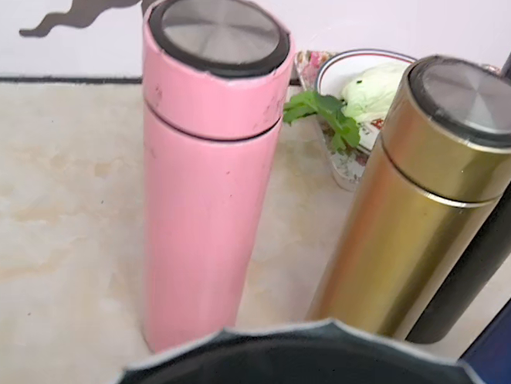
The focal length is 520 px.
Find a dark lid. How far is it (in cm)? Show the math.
Pixel: (213, 31)
Edges: (151, 11), (287, 57)
Span in pixels = √((287 - 151)² + (57 - 11)²) = 144 px
Actual span ≈ 5.7 cm
Distance = focal length · actual span / span in pixels = 520 · 5.7 / 144 = 20.6 cm
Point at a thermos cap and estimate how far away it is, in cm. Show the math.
Pixel: (460, 130)
Edges: (428, 191), (488, 71)
Span in pixels = √((488 - 428)² + (191 - 71)²) = 134 px
Actual span ≈ 5.8 cm
Distance = focal length · actual span / span in pixels = 520 · 5.8 / 134 = 22.5 cm
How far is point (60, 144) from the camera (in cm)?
46.1
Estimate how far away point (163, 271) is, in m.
0.29
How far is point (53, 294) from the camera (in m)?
0.37
